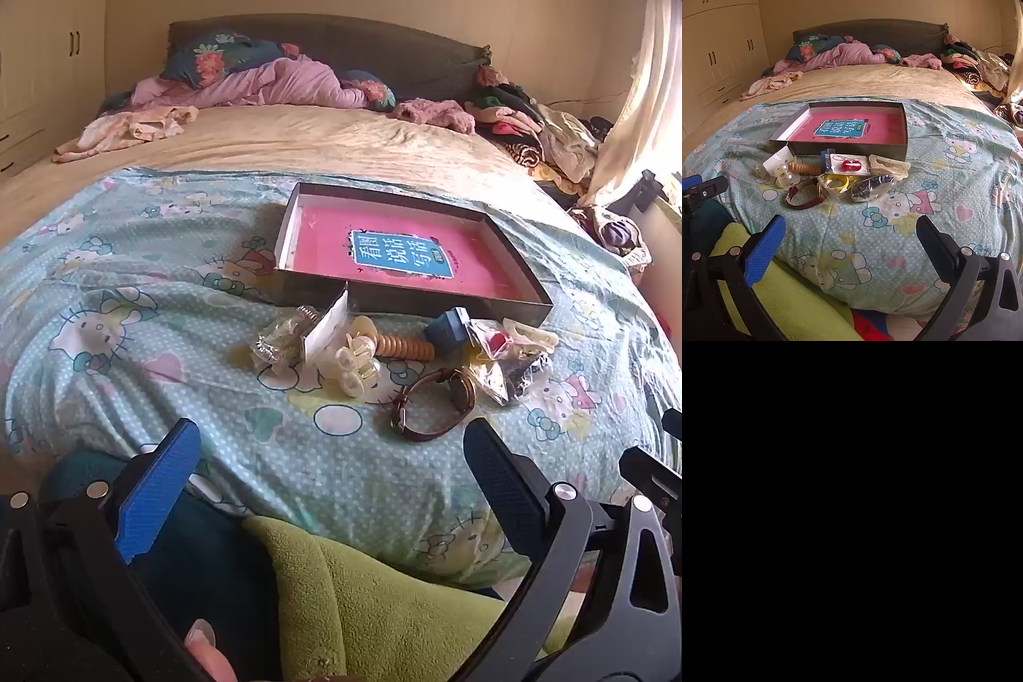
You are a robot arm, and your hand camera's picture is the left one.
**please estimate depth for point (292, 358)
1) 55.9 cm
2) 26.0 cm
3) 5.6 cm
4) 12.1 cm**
2

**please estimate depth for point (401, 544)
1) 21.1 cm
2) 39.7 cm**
1

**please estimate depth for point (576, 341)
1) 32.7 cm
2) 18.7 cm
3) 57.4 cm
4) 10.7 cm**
1

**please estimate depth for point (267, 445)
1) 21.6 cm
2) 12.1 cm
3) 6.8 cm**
1

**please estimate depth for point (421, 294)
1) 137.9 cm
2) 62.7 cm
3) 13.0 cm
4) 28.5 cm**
4

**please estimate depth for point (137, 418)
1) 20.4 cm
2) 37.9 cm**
1

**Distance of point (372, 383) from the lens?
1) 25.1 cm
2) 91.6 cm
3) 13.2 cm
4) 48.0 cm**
1

